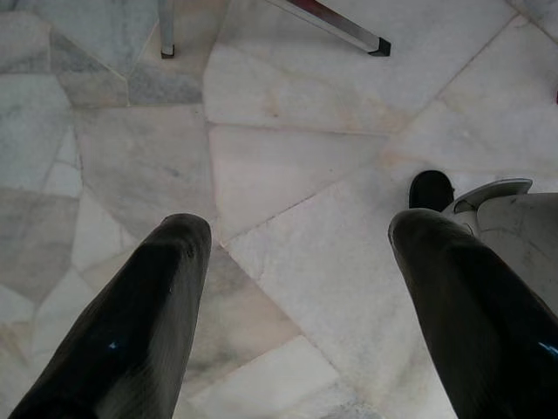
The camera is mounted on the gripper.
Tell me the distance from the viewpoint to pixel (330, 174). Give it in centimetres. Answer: 63.6cm.
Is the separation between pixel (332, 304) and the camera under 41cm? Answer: No.
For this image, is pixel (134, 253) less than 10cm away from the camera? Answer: Yes.
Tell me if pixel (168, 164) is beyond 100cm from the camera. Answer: No.
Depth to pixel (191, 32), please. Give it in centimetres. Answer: 66.7cm.
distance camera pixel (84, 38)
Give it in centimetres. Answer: 72.5cm.
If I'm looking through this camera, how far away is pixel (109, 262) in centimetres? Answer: 76.4cm.
